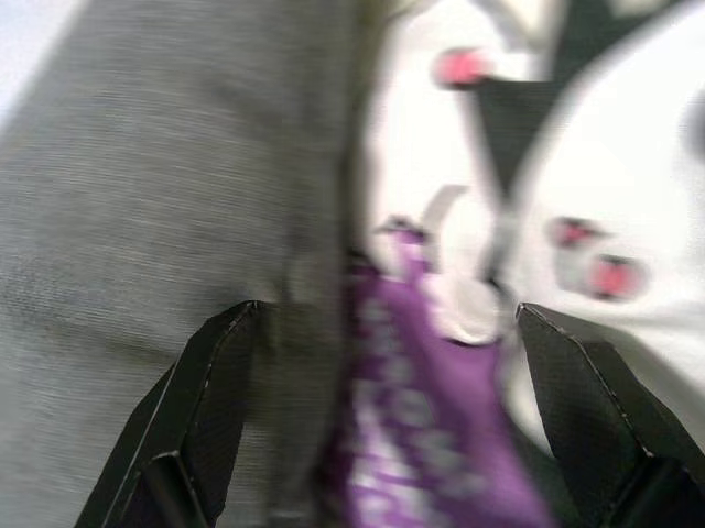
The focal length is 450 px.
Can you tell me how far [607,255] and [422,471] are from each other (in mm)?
78

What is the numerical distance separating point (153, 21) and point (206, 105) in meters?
0.03

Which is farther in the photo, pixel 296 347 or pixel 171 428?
pixel 296 347

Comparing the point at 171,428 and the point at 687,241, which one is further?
the point at 687,241

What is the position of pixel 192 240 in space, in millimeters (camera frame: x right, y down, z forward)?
(-36, -4, 102)

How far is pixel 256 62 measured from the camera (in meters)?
0.12

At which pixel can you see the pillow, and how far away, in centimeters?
(143,166), 10.3 centimeters

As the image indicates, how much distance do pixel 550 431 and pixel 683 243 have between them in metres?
0.05

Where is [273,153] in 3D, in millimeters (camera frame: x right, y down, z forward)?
(-20, -27, 115)

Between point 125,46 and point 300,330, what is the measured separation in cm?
8.4

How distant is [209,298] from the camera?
4.05 inches

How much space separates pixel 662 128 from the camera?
0.10 meters

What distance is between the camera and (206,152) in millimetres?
103

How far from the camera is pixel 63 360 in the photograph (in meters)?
0.10

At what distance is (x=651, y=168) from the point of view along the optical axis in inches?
3.82

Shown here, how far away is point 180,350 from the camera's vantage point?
0.10 meters

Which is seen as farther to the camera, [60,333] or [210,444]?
[60,333]

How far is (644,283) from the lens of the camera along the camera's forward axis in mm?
99
